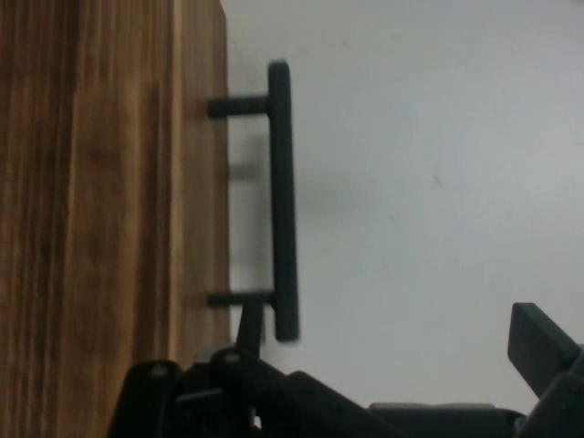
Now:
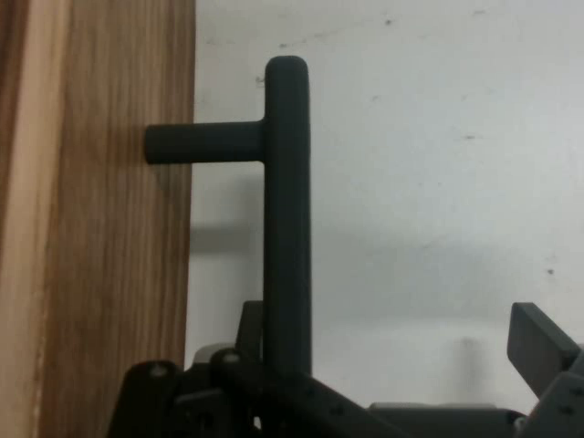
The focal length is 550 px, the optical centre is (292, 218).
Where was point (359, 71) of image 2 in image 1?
[331, 71]
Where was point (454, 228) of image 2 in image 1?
[386, 157]
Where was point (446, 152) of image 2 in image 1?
[381, 115]
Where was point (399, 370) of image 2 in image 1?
[356, 235]
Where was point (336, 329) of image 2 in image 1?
[320, 216]
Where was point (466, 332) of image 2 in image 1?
[393, 212]
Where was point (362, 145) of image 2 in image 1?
[333, 113]
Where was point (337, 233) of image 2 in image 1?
[320, 163]
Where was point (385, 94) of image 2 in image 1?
[346, 83]
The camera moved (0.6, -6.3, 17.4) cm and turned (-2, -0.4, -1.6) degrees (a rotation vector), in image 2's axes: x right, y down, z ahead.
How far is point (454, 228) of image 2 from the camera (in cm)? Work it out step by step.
Same point in image 1: (386, 157)
Lens distortion: small
Without the rotation = (386, 157) rotated by (2, 0.4, 1.6) degrees = (392, 140)
Parallax in y = 140 − 228 = -88 px
Pixels from centre = 140 − 218 = -78 px
Depth = (focal length × move down − pixels from centre × move ahead) ÷ parallax = (550 × (-6.3) − (-78) × 17.4) ÷ (-88) = (-3465 − (-1357.2)) ÷ (-88) = -2107.8 ÷ (-88) = 24.0 cm
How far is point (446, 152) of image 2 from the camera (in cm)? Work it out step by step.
Same point in image 1: (381, 115)
Lens distortion: small
Without the rotation = (381, 115) rotated by (2, 0.4, 1.6) degrees = (389, 97)
Parallax in x = 389 − 446 = -57 px
Pixels from centre = 389 − 292 = 97 px
Depth = (focal length × move right − pixels from centre × move ahead) ÷ parallax = (550 × 0.6 − 97 × 17.4) ÷ (-57) = (330 − 1687.8) ÷ (-57) = -1357.8 ÷ (-57) = 23.8 cm
